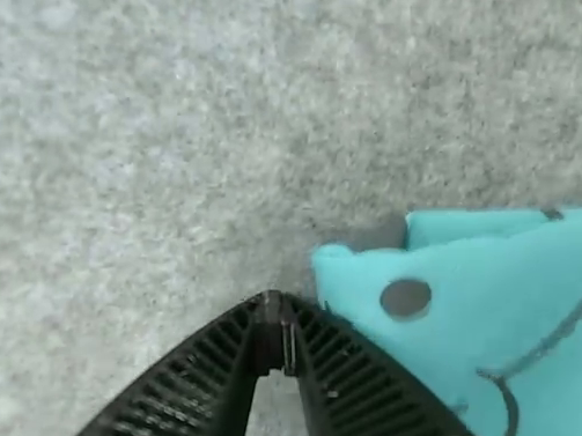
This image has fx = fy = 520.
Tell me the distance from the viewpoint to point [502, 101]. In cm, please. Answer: 12.3 cm
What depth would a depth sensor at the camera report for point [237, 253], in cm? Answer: 12.5 cm
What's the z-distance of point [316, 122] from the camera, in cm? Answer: 12.1 cm
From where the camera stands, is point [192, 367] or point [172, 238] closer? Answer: point [192, 367]
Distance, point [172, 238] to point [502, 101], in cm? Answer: 8.4 cm
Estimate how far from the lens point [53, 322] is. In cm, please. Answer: 12.5 cm
